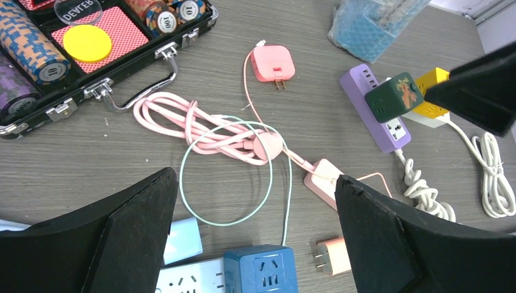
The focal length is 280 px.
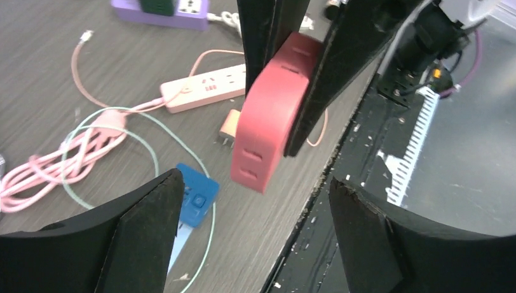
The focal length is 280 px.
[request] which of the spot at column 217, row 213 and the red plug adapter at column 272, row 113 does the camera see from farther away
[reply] The spot at column 217, row 213.
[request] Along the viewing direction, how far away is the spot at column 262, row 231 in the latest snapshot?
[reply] 40.8 centimetres.
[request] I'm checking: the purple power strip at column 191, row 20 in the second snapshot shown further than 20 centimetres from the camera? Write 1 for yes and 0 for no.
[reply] 1
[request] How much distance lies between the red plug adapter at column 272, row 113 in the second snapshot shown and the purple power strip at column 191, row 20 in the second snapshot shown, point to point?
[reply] 45.9 centimetres.
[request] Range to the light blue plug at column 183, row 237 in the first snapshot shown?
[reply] 30.3 centimetres.
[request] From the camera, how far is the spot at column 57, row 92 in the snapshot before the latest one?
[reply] 28.8 centimetres.
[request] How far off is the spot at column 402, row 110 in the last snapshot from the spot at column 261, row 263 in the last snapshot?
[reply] 37.4 centimetres.
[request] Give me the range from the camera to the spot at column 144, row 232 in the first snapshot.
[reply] 10.6 centimetres.
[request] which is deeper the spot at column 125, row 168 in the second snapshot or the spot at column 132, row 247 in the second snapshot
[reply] The spot at column 125, row 168 in the second snapshot.
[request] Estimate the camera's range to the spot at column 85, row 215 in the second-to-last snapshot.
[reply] 8.4 centimetres.
